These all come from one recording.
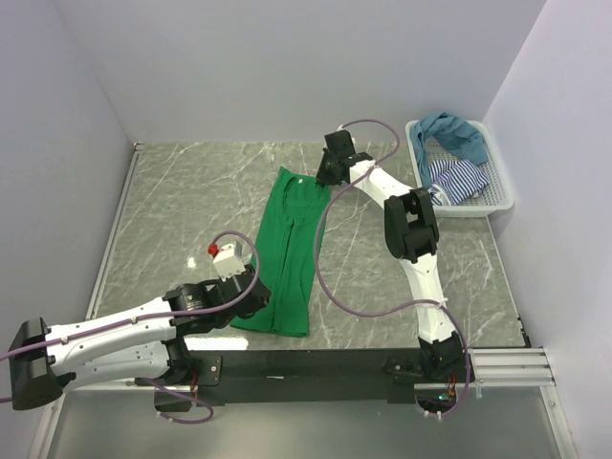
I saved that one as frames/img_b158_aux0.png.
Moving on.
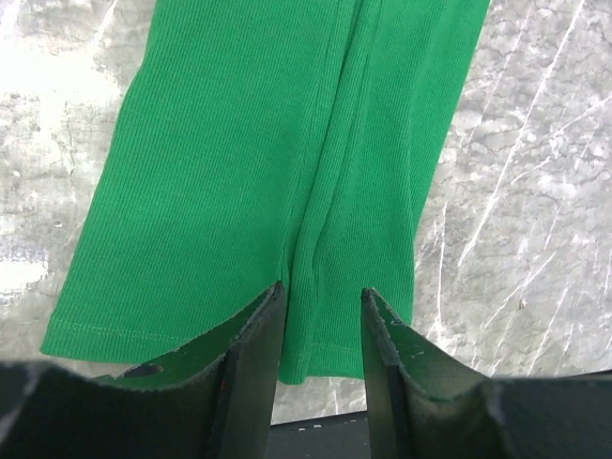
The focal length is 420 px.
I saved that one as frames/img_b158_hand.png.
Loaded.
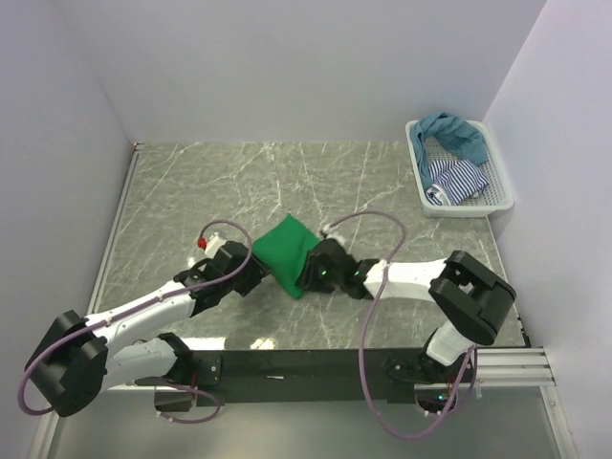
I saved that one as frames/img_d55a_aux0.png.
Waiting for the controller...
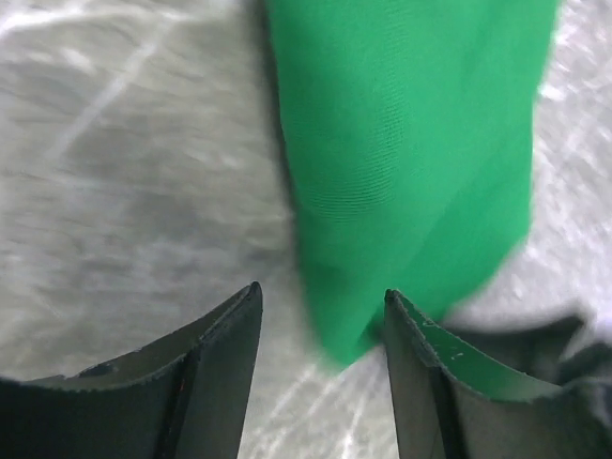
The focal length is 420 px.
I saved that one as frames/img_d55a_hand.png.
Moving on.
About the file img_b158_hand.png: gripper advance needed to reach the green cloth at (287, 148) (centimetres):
10.2
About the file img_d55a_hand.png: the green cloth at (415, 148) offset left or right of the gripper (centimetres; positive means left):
-3.6
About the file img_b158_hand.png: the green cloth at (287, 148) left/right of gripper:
left
